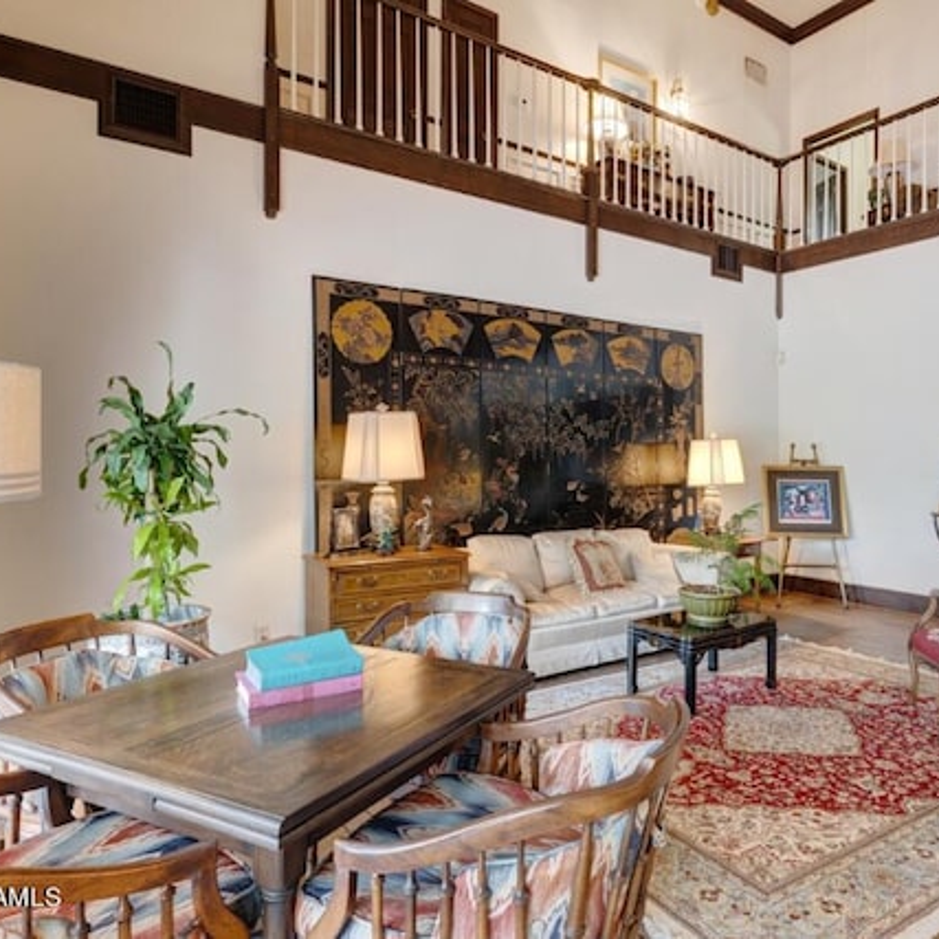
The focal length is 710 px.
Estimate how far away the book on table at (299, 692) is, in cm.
174.4
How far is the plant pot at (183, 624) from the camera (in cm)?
334.2
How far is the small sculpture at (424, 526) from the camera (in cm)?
454.5
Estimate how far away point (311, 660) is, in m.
1.79
